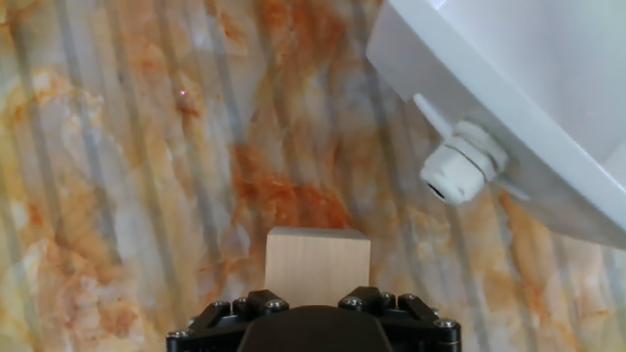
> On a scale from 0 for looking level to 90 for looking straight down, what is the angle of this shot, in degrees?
90 degrees
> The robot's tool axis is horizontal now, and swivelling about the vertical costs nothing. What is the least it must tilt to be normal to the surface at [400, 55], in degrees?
0 degrees
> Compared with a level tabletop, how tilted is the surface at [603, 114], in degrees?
2 degrees
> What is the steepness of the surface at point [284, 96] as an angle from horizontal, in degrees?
0 degrees
